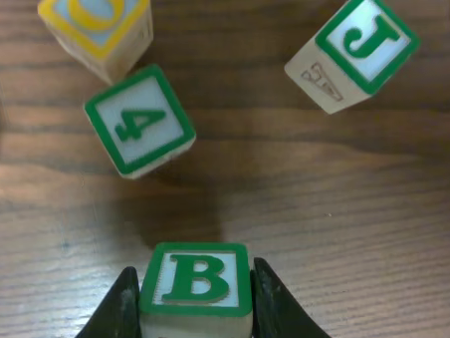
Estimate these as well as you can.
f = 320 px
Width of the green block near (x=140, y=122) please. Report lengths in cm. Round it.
approx. 3 cm
